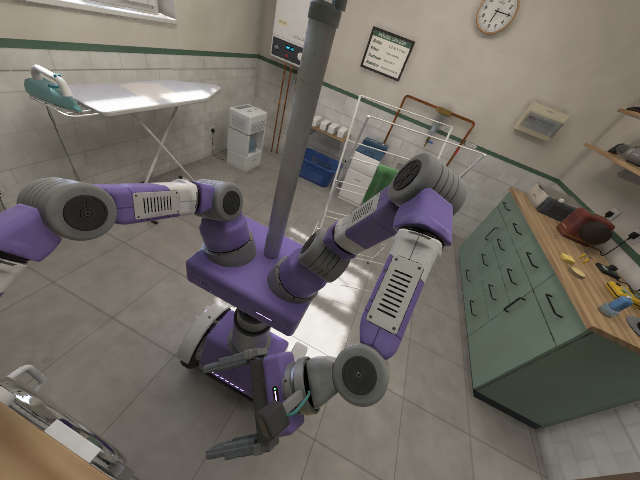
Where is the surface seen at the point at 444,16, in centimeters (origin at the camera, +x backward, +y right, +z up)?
(-223.1, 111.3, 199.8)

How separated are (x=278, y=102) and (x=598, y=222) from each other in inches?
128.14

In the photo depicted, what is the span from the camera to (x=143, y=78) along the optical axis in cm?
191.3

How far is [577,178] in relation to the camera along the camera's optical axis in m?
2.321

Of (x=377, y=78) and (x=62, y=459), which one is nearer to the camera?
(x=62, y=459)

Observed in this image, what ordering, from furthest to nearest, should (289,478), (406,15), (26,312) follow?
(406,15) > (26,312) > (289,478)

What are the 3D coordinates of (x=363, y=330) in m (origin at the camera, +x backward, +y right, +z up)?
(-0.320, 0.056, -0.116)

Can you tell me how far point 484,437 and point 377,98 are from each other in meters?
3.048

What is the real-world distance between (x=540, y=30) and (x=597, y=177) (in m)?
1.316

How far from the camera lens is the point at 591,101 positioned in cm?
218.1

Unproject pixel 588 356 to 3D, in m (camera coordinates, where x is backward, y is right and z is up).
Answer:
(-1.196, 1.287, -0.558)

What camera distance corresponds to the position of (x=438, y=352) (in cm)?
185.4

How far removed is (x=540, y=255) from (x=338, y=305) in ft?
4.526

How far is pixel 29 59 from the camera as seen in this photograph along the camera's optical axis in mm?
1341

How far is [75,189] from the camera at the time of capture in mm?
382

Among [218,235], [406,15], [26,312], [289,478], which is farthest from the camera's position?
[406,15]

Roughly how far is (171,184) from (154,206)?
0.245 feet

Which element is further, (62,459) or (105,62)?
(105,62)

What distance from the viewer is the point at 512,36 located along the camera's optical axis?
2146 millimetres

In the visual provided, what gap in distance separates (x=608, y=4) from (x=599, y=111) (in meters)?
0.771

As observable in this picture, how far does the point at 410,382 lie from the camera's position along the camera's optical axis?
162.3cm

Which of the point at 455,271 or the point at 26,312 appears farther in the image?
the point at 455,271

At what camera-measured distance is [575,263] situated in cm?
151.8
